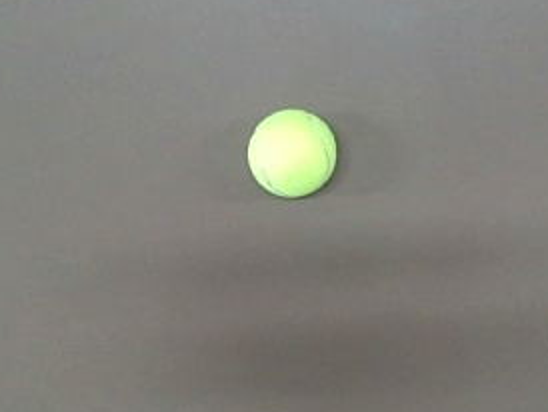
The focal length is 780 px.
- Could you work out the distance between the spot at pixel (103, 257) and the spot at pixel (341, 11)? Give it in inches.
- roughly 11.0 in
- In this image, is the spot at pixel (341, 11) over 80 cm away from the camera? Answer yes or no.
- no
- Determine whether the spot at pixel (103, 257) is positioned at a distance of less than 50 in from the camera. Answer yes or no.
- yes
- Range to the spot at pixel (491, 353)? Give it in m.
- I'd estimate 0.628 m.
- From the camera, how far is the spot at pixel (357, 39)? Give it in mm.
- It's roughly 591 mm from the lens.
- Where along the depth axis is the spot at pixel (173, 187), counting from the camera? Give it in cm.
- The depth is 63.3 cm.
